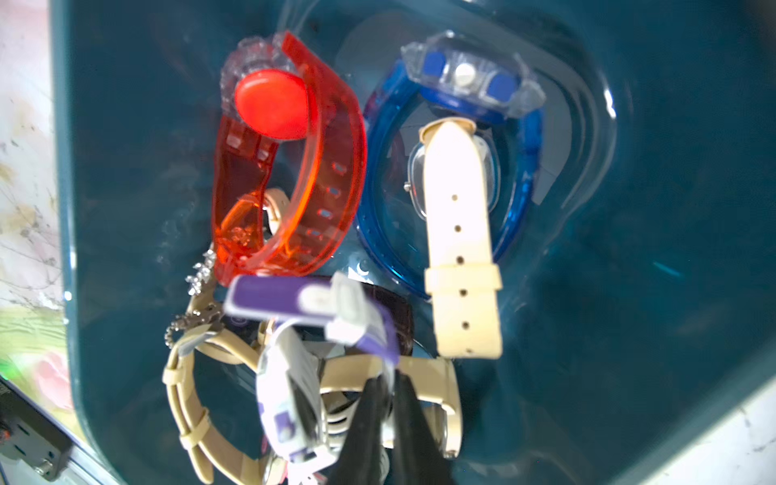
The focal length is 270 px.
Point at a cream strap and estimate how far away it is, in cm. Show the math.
Position in the image: (462, 273)
Endpoints: (428, 239), (490, 237)
Span in pixels = sqrt((490 - 428)^2 + (239 - 237)^2) = 62 px
Actual span: about 1.4 cm
Depth = focal length * actual span / span in pixels = 270 * 1.4 / 62 = 6.1 cm
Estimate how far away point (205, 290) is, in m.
0.128
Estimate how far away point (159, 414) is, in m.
0.139
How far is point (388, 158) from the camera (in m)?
0.116
